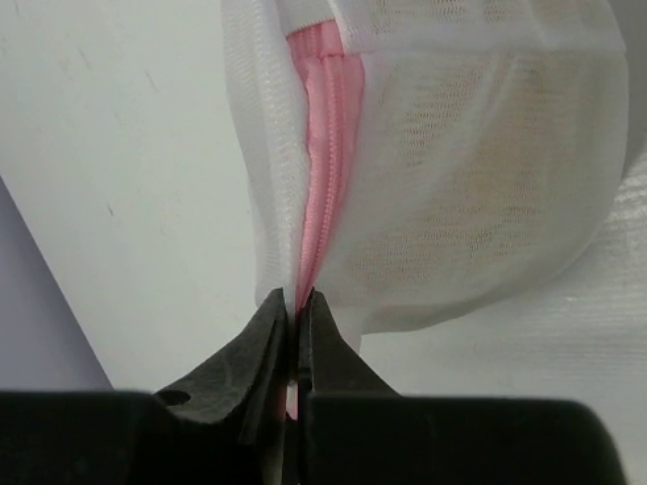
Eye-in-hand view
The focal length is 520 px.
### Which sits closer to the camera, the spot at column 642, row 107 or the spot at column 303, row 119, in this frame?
the spot at column 303, row 119

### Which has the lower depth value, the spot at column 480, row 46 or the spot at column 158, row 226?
the spot at column 480, row 46

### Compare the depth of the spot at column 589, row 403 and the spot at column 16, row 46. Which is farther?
the spot at column 16, row 46

